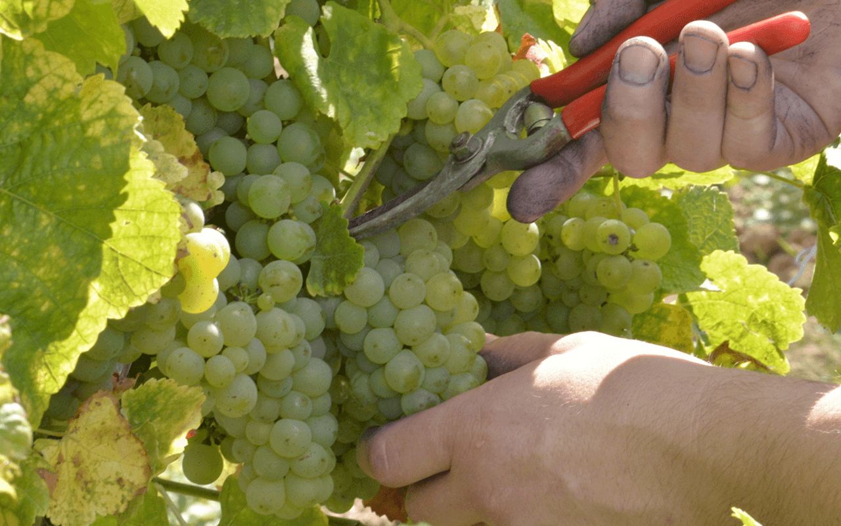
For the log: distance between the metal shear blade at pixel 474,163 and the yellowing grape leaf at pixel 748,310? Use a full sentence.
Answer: The metal shear blade at pixel 474,163 and the yellowing grape leaf at pixel 748,310 are 19.5 cm apart.
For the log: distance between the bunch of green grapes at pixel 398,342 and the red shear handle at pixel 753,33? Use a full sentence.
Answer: The bunch of green grapes at pixel 398,342 and the red shear handle at pixel 753,33 are 16.8 cm apart.
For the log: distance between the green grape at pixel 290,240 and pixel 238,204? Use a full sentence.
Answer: The green grape at pixel 290,240 and pixel 238,204 are 2.7 cm apart.
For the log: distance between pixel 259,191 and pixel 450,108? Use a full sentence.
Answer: Pixel 259,191 and pixel 450,108 are 8.0 cm apart.
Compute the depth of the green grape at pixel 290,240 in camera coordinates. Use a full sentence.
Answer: The distance between the lens and the green grape at pixel 290,240 is 35.3 cm.
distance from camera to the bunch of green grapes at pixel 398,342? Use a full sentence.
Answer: In this image, the depth of the bunch of green grapes at pixel 398,342 is roughly 37.0 cm.
